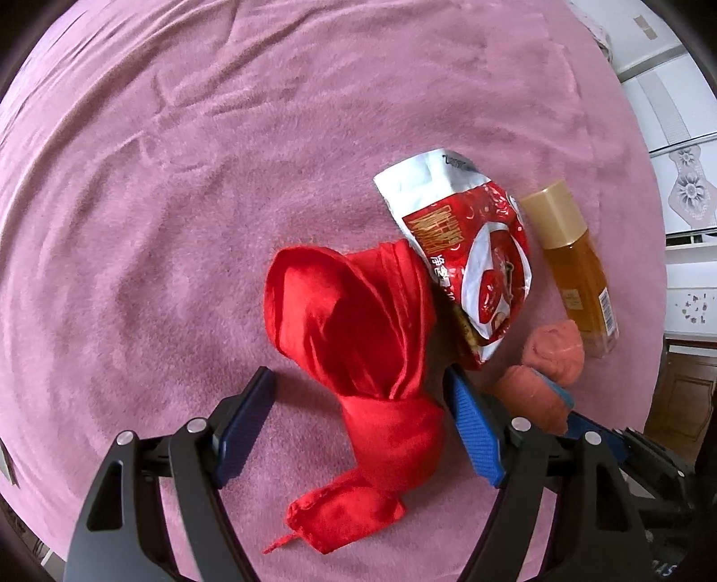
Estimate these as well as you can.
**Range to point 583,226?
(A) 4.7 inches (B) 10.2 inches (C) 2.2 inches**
(A) 4.7 inches

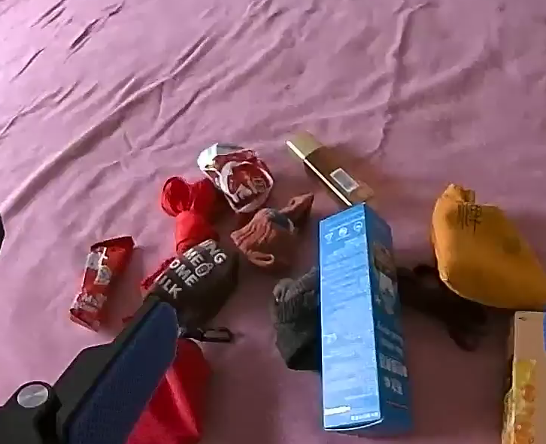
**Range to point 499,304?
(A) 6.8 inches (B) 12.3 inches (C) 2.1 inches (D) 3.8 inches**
(B) 12.3 inches

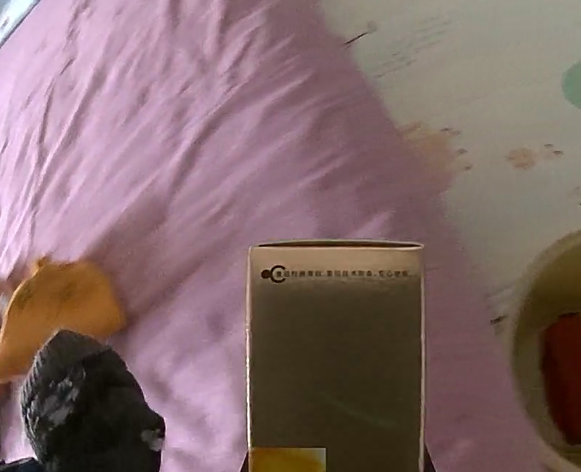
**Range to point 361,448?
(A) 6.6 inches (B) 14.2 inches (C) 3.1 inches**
(C) 3.1 inches

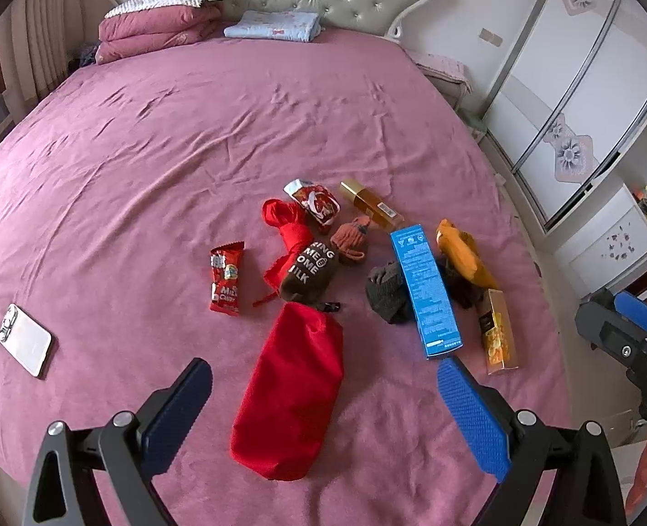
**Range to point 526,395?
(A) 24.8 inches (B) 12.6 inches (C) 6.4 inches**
(B) 12.6 inches

